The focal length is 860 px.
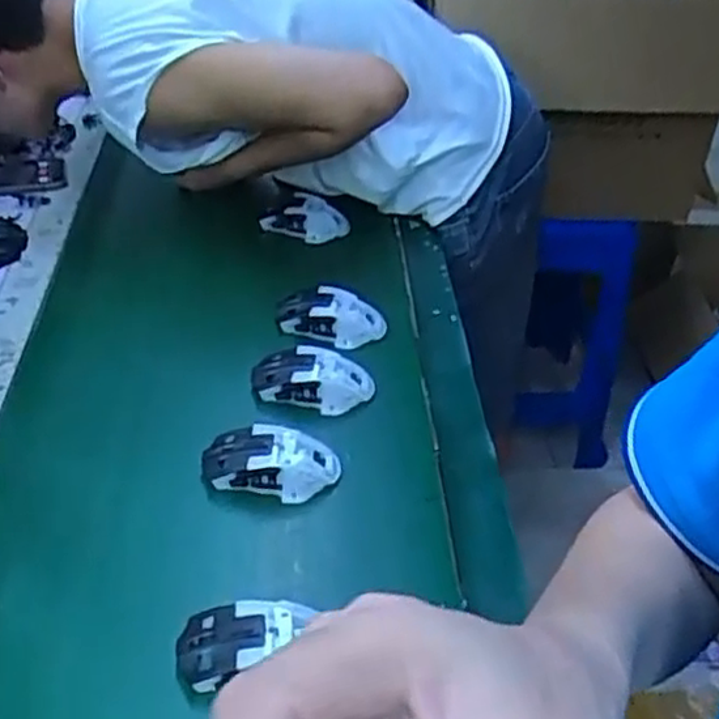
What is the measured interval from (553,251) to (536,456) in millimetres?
539

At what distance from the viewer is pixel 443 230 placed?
1027mm

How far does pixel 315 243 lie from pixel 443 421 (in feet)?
1.044

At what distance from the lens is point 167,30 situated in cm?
82.4

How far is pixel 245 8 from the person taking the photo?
2.898 feet

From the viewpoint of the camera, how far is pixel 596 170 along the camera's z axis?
1307 millimetres

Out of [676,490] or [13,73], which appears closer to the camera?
[676,490]

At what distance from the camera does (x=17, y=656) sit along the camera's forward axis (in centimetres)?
67.8

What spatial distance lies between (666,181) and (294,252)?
0.656m

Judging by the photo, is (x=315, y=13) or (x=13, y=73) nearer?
(x=315, y=13)

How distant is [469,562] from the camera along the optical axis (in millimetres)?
694

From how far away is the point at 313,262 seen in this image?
1.039 m

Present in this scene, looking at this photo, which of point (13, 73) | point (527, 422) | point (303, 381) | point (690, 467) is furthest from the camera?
point (527, 422)

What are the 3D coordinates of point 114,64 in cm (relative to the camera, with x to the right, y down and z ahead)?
(-25.0, -30.1, 85.9)

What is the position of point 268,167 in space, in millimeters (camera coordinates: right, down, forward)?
(-108, -228, 1011)

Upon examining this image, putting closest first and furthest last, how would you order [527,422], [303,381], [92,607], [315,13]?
[92,607] → [303,381] → [315,13] → [527,422]

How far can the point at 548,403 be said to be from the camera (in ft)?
5.438

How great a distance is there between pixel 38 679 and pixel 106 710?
0.058m

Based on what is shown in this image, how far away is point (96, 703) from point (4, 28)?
0.682 metres

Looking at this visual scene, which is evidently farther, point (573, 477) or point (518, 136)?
point (573, 477)

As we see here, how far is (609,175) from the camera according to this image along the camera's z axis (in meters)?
1.313

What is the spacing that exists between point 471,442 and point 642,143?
2.400 ft

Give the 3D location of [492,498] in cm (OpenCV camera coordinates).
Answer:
(11.3, 11.8, 74.3)
